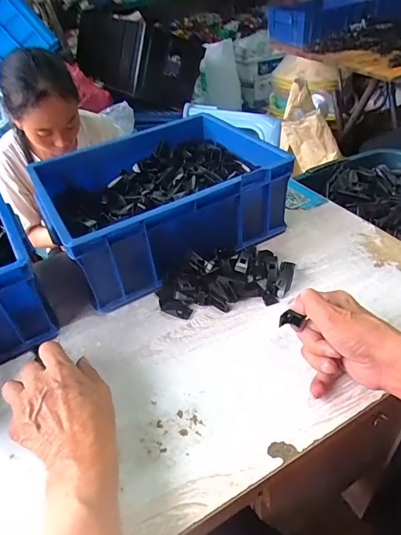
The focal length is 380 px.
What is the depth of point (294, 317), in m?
0.397
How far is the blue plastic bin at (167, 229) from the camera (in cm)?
61.9
